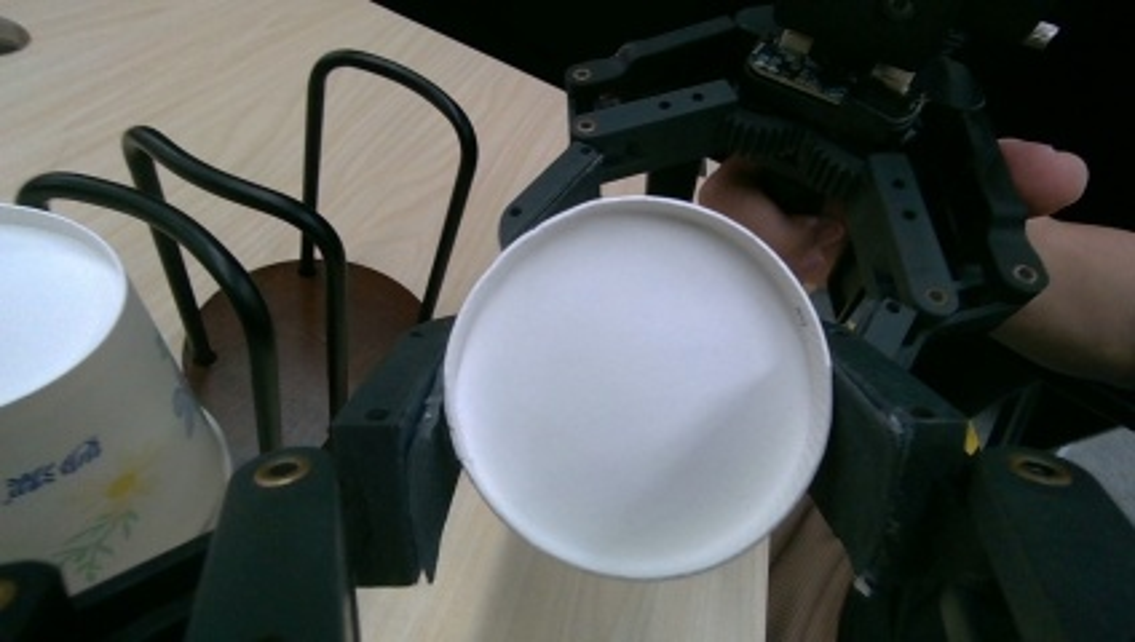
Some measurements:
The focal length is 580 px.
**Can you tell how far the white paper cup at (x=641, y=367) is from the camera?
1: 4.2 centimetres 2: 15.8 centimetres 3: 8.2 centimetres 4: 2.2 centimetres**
3

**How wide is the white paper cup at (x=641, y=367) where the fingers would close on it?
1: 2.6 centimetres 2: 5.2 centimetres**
2

